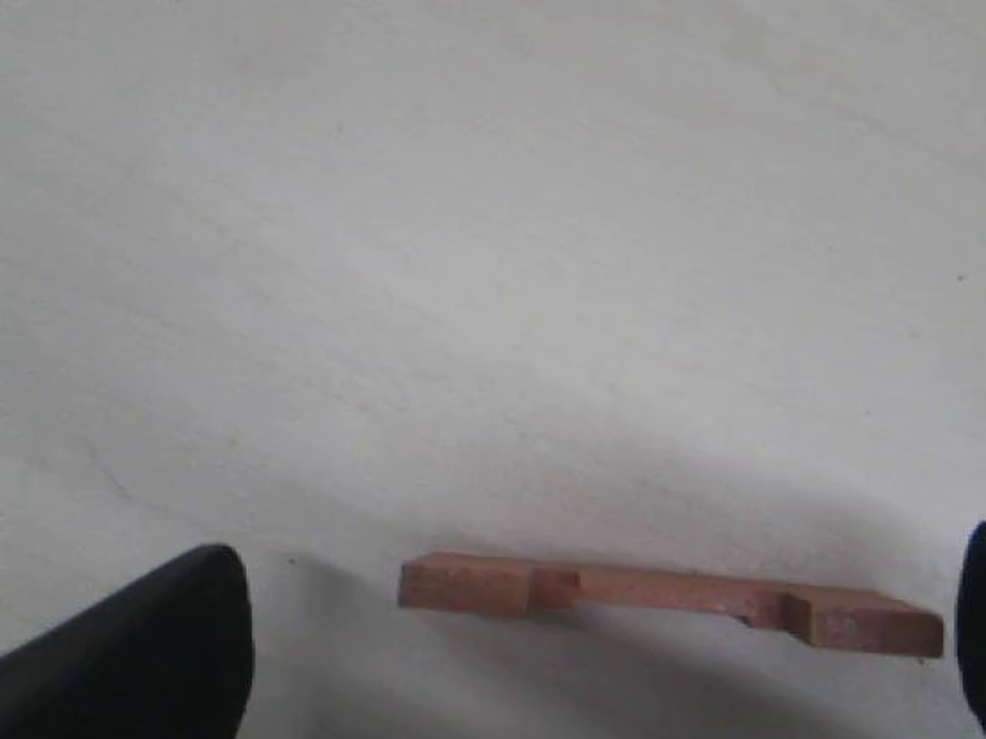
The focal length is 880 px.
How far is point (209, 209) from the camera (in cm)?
16.0
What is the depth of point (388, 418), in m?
0.153
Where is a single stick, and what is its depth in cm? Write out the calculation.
Pixel: (670, 598)
Edge pixels: (401, 575), (943, 628)
Size in the image = sqrt((943 - 401)^2 + (628 - 575)^2) = 545 px
Actual size: about 7.5 cm
Depth = focal length * actual size / size in the image = 880 * 7.5 / 545 = 12.1 cm
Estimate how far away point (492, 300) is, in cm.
15.6
